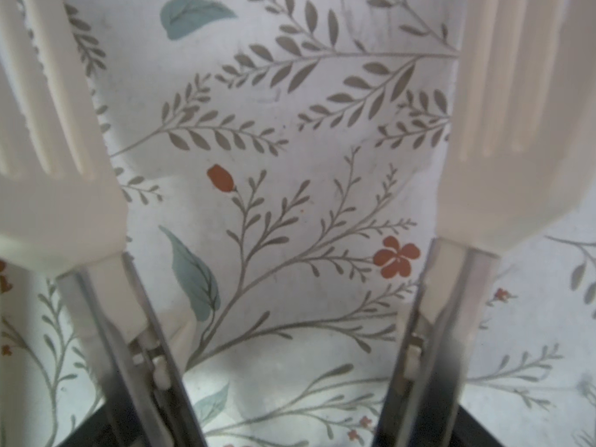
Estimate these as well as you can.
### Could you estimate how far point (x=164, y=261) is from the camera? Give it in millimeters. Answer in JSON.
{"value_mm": 97}

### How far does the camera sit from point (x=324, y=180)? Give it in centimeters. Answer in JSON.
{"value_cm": 9.7}

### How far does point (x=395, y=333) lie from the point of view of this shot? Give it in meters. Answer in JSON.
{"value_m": 0.104}

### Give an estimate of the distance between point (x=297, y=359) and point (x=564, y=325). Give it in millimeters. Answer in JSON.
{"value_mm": 94}

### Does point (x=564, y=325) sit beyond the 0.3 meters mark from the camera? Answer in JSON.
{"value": false}

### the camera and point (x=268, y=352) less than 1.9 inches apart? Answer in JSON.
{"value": false}

